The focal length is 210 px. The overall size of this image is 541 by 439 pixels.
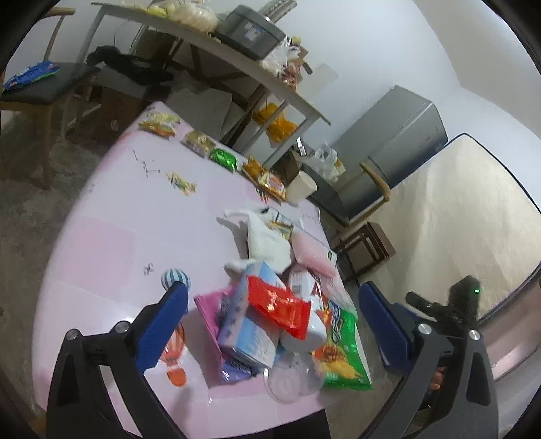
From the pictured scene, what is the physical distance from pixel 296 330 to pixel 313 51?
2.178 meters

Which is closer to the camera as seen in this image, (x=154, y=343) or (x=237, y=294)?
(x=154, y=343)

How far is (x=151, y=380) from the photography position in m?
0.145

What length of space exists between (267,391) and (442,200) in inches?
74.29

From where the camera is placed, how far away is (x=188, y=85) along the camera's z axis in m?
0.958

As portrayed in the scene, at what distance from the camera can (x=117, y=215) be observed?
0.234 m

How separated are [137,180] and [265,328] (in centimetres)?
30.3

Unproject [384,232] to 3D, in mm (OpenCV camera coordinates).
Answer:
(1018, 45, 1656)

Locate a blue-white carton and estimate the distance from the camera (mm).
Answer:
[243,324], 207 mm

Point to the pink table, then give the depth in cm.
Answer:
[118,237], 21.9 cm

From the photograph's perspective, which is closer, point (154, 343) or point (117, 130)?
point (154, 343)

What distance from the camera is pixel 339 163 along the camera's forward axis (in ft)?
5.933

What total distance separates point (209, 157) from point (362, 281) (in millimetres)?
1636

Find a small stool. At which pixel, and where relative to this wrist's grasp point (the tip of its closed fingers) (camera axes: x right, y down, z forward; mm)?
[369, 243], offset (734, 88, 1285)

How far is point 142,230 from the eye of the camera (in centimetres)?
25.2

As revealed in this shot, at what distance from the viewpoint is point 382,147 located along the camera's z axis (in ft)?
5.126

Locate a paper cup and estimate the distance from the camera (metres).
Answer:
[301,187], 0.577 metres

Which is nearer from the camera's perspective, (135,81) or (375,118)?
(135,81)

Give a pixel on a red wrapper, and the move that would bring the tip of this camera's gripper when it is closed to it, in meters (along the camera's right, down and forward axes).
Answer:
(277, 304), offset (0.009, 0.060, 0.111)

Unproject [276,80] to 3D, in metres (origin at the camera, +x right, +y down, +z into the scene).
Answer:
(0.022, -0.524, 0.607)

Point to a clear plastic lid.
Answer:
[287,381]

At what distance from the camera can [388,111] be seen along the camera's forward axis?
5.211 ft

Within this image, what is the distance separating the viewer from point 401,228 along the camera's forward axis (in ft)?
5.038
